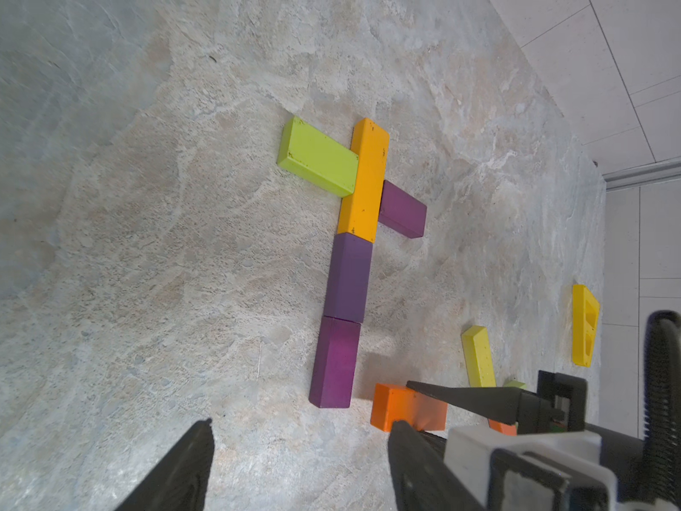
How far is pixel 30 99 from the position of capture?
0.11 m

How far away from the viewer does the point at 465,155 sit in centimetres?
35.5

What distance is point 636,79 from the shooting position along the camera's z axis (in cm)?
55.0

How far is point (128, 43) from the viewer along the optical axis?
14.2 centimetres

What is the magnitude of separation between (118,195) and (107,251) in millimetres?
27

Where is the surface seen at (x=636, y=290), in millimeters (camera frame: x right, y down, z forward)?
(627, 72, 701)

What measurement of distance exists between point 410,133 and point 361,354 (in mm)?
200

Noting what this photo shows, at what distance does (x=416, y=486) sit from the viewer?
2.80 inches

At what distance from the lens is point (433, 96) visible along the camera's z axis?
0.32 m

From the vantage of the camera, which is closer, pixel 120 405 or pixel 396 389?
pixel 120 405

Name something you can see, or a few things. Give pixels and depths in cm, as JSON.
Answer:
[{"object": "lime block", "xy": [319, 156], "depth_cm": 20.2}, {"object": "magenta block", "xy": [335, 362], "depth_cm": 20.0}, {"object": "golden block", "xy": [366, 181], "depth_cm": 23.0}, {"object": "dark purple block", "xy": [347, 276], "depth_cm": 21.3}]

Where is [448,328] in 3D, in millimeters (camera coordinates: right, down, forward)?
(110, 73, 313)

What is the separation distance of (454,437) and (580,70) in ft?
2.06

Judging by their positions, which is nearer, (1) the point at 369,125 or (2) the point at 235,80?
(2) the point at 235,80

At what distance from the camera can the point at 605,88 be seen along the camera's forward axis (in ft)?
1.85

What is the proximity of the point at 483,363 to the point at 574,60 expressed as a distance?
1.605 ft

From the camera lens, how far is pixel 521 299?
42.9 centimetres

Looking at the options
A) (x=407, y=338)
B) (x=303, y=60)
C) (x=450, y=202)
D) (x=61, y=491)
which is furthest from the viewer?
(x=450, y=202)
